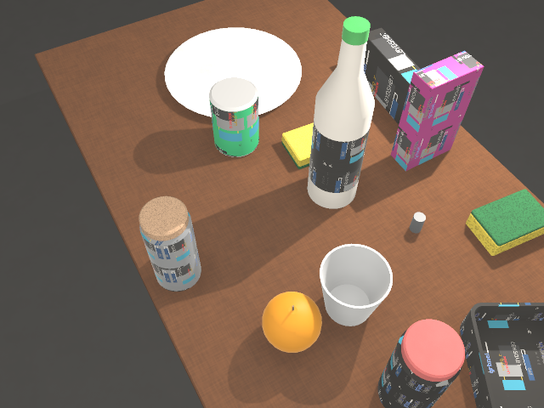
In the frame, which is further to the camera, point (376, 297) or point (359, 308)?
point (376, 297)

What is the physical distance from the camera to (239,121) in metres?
0.82

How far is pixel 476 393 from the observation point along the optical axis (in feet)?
2.16

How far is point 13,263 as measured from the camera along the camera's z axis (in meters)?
1.56

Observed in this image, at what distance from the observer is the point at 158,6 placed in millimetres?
2288

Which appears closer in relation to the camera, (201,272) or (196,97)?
(201,272)

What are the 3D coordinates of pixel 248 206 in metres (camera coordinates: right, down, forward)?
(-0.036, 0.005, 0.830)

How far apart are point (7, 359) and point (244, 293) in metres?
0.95

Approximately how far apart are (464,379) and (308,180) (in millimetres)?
351

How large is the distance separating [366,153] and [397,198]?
0.10m

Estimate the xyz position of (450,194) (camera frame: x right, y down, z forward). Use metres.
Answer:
(0.278, -0.015, 0.846)

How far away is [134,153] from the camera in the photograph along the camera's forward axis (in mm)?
892

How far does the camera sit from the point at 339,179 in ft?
2.53

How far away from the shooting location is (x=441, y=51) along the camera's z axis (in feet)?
6.97

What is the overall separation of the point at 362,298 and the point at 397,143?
26.7cm

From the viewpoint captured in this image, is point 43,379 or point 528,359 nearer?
point 528,359

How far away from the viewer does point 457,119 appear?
834 mm
